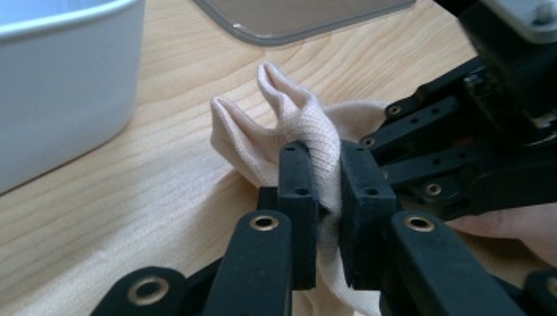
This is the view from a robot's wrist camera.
From the camera, how far is the sock at (300, 118)? No need to be exact. Reply in plain English.

Its depth is about 11cm.

Length of the straight line joining the tray wall at (46, 94) and the sock at (300, 118)? No need to be exact. Reply in plain English.

Estimated: 9cm.

Please compute the straight-line distance between the spot at pixel (265, 229) and the spot at pixel (57, 234). No need to be exact. Reply in plain English.

Close to 11cm.

Depth of the tray wall at (46, 94) from the viewer? No need to be exact. Reply in plain English.

12cm.

Depth estimate for the spot at pixel (386, 26), please. No need to be exact. Reply in plain English.

That's 36cm.

How far into the scene is the spot at pixel (57, 234), counting from the camera? No need to be exact. Reply in plain English.

Somewhere near 14cm.

how far away is the spot at pixel (184, 135) from the camera in this shot
No need to be exact. Reply in plain English.

I'd say 19cm.

